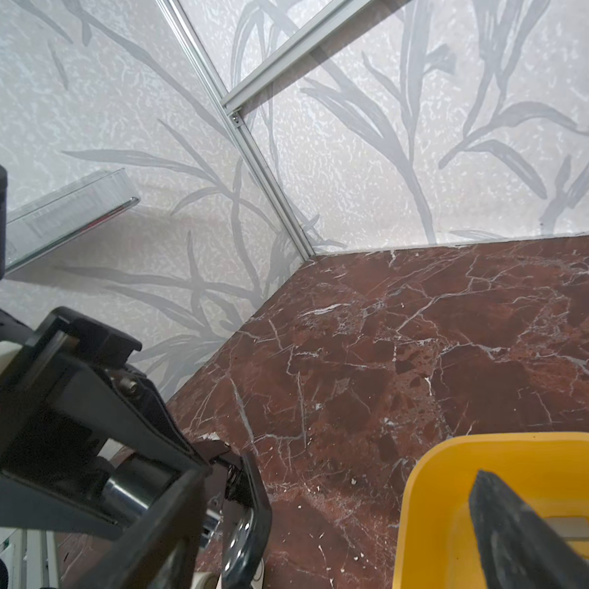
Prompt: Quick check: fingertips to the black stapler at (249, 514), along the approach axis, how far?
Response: 3.9 cm

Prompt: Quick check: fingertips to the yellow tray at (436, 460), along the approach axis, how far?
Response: 11.5 cm

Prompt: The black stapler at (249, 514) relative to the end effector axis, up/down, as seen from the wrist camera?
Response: 7.4 cm down

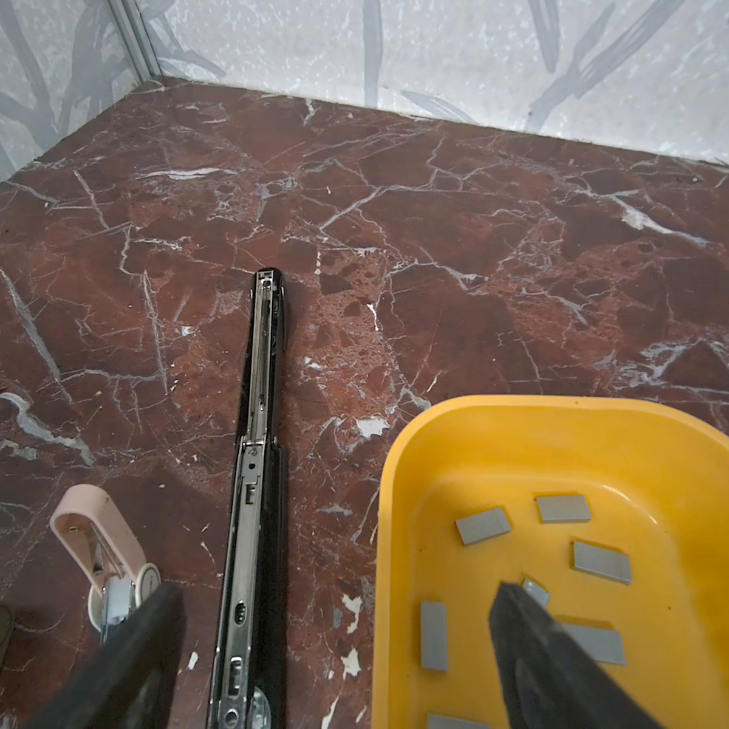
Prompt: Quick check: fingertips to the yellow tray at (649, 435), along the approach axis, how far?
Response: 10.2 cm

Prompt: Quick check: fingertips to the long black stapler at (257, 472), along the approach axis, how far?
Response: 12.5 cm

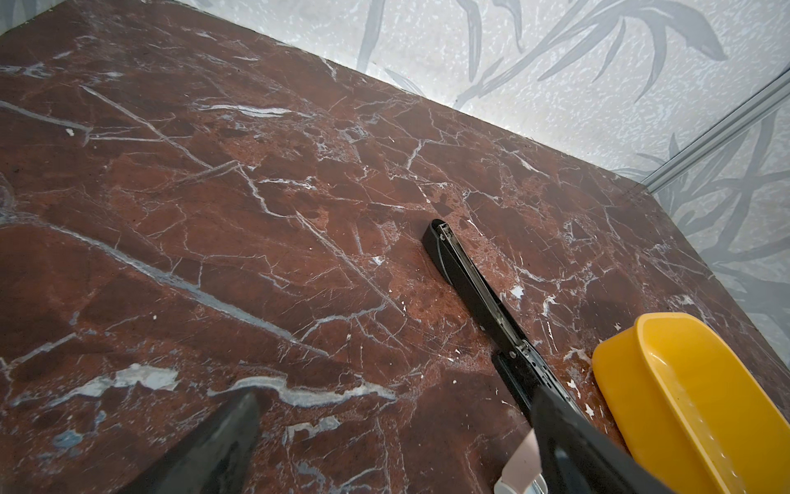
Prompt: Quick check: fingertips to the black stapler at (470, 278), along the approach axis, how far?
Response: 17.0 cm

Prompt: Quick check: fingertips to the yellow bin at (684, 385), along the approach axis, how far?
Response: 16.2 cm

